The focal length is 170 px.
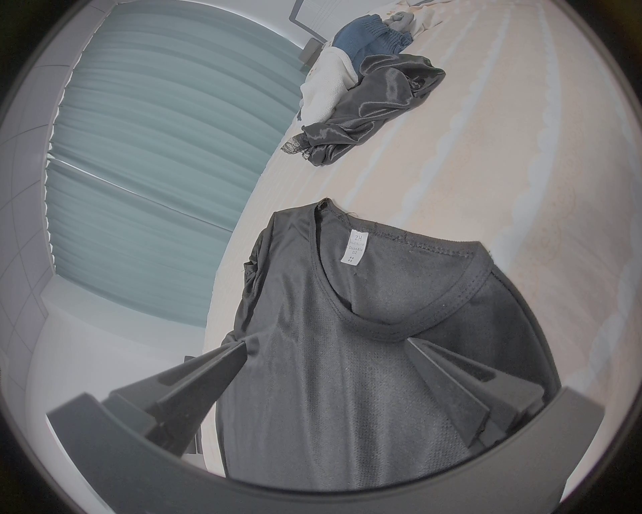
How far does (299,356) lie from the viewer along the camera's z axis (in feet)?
0.532

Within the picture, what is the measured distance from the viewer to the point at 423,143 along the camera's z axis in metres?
0.128

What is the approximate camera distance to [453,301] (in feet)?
0.259

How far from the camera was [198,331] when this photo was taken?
2.069 metres

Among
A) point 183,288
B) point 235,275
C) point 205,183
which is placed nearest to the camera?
point 235,275

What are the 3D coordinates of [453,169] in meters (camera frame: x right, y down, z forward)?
(0.099, -0.065, 0.101)

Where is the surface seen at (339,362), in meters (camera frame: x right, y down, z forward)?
(0.015, 0.084, 0.127)

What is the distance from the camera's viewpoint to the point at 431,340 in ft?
0.274

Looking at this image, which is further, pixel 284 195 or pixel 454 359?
pixel 284 195

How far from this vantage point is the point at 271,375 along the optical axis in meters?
0.192

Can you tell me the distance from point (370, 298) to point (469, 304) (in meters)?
0.068

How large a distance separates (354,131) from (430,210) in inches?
6.67

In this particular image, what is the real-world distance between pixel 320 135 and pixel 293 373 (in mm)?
317

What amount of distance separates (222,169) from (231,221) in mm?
470

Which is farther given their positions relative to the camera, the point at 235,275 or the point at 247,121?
the point at 247,121

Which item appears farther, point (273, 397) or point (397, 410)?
point (273, 397)

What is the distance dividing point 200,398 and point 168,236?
198.4 cm

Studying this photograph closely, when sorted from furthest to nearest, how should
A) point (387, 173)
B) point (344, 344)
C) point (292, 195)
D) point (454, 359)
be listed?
point (292, 195) > point (387, 173) > point (344, 344) > point (454, 359)

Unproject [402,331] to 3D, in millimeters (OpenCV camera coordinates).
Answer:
(52, 47, 98)

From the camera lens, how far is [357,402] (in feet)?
0.330

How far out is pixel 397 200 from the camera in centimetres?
13.7

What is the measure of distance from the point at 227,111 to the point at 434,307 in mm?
1690

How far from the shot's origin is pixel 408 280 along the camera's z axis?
4.21 inches
